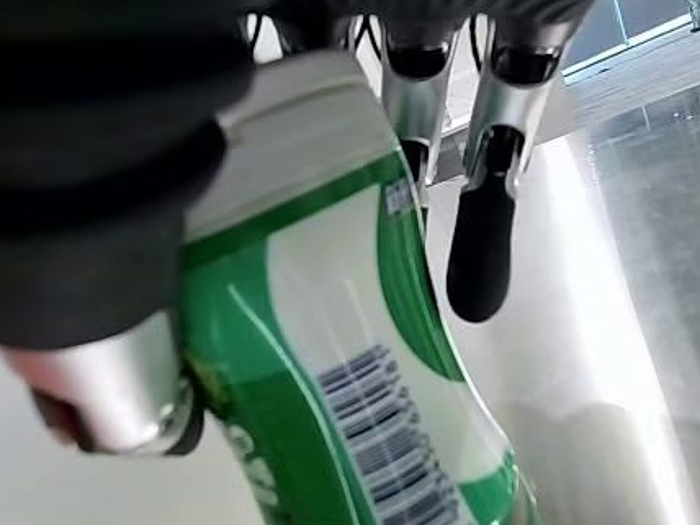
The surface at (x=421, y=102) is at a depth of 13.5 cm.
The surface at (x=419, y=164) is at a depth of 14.7 cm.
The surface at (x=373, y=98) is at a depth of 8.7 cm.
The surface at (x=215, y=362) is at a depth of 8.2 cm.
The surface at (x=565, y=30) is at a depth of 9.2 cm.
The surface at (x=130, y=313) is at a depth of 6.4 cm.
